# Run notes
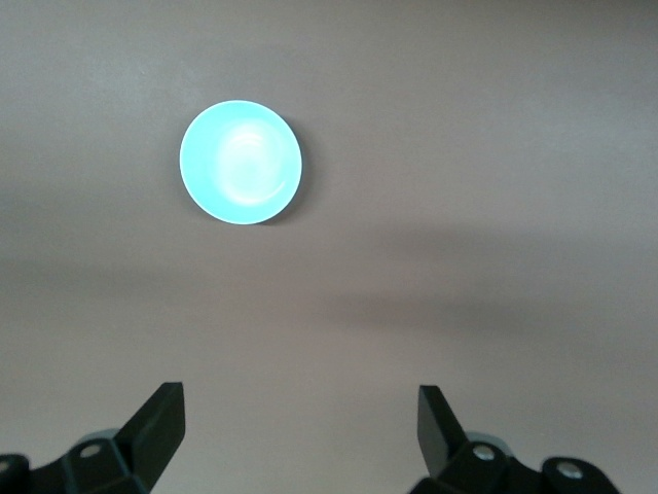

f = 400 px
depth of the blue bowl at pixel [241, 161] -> 42.5 cm
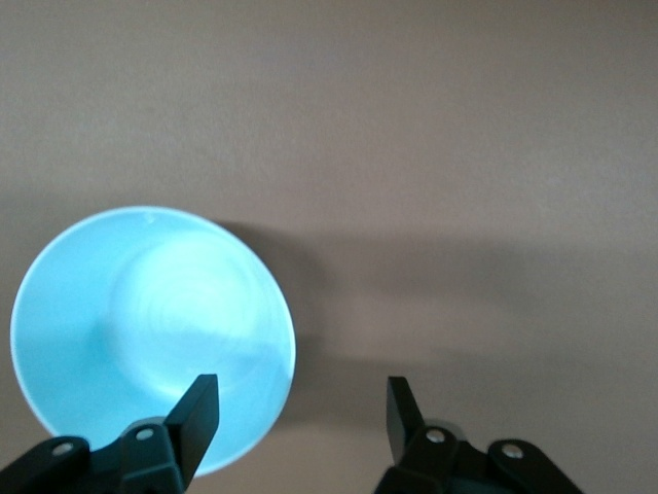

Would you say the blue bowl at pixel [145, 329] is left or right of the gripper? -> left
